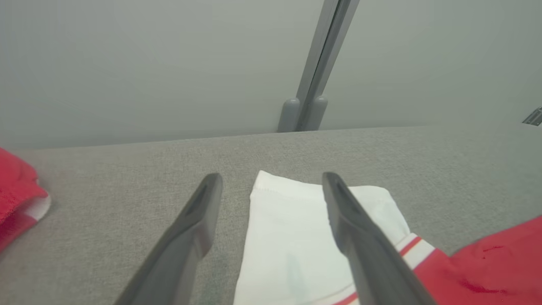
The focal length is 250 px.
- Compare the depth of the vertical post at pixel (314, 78) and the surface at (126, 96); which is closer to the camera?
1. the surface at (126, 96)
2. the vertical post at pixel (314, 78)
- 1
- Compare the depth of the surface at (375, 166) and the surface at (137, 179); which is closer to the camera?
1. the surface at (137, 179)
2. the surface at (375, 166)
- 1
- Compare the depth of the surface at (8, 267) and the surface at (98, 40); which is closer to the camera?
1. the surface at (8, 267)
2. the surface at (98, 40)
- 1
